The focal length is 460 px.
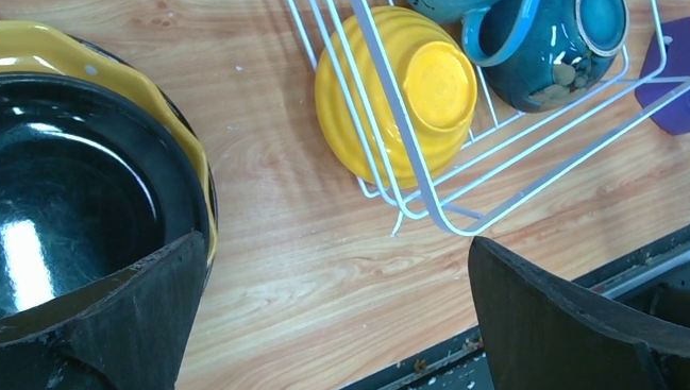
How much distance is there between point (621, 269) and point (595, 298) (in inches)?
18.69

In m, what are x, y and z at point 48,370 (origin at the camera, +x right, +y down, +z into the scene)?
(-0.044, 0.026, 0.068)

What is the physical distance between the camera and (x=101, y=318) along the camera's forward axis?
3.27 inches

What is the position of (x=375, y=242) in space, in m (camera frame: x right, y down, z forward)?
(0.023, 0.036, 0.349)

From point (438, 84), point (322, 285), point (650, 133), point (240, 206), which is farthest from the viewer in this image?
point (650, 133)

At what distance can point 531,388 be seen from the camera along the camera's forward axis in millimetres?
102

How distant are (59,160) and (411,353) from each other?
11.01 inches

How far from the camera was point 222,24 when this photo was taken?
0.29 metres

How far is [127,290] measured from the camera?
9.4 cm

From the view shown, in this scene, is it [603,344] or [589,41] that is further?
[589,41]

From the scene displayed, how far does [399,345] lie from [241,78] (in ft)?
0.76

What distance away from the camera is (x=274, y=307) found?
0.31 meters

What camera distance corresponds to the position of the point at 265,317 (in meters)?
0.31

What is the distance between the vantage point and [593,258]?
18.52 inches

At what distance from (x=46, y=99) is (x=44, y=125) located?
1.3 centimetres

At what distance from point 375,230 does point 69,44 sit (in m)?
0.23

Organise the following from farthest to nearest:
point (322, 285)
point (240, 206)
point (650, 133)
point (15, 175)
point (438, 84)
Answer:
point (650, 133)
point (322, 285)
point (240, 206)
point (438, 84)
point (15, 175)

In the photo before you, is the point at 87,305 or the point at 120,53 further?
the point at 120,53

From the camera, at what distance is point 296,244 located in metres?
0.32

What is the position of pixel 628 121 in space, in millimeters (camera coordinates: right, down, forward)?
(193, -50, 311)

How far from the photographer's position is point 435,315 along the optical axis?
1.234 ft

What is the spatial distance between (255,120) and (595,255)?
0.38m

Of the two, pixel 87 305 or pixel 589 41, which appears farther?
pixel 589 41
